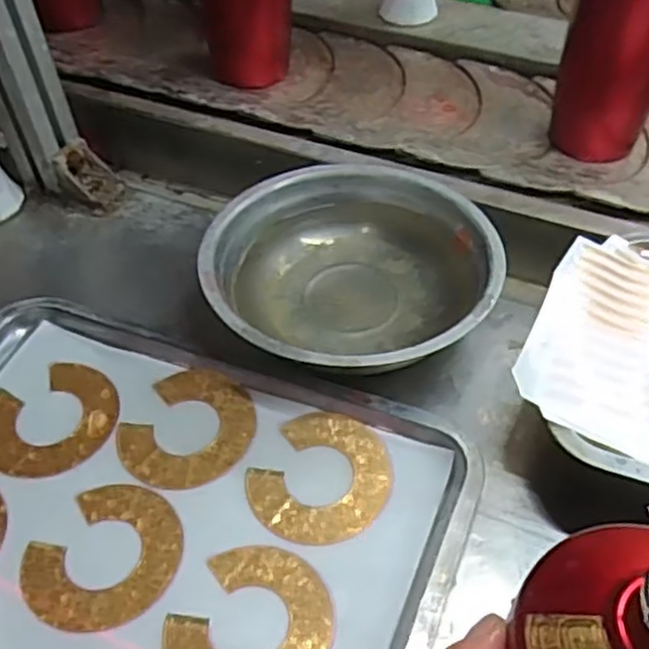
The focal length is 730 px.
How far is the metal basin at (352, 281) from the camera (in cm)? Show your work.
Edge pixels: (197, 264), (508, 264)
Physical span ≈ 21.6 cm
Apparent span = 508 - 197 = 311 px
Distance = focal length * physical span / apparent span = 730 * 21.6 / 311 = 50.7 cm
